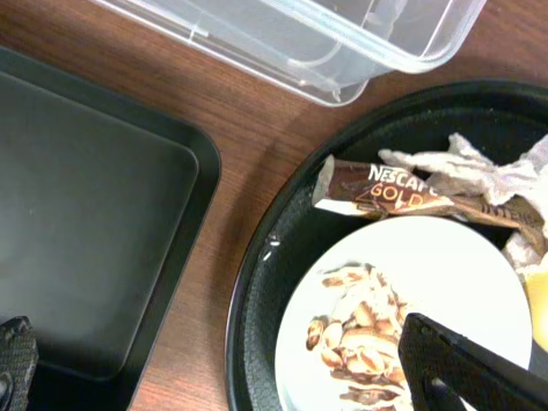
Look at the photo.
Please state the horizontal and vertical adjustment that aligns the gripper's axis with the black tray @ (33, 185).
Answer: Left by 11.9 centimetres, then down by 2.3 centimetres
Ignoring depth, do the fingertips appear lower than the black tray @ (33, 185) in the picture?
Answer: Yes
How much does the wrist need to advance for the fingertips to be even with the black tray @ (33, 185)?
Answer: 14.8 centimetres
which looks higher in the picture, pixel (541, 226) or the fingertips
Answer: Pixel (541, 226)
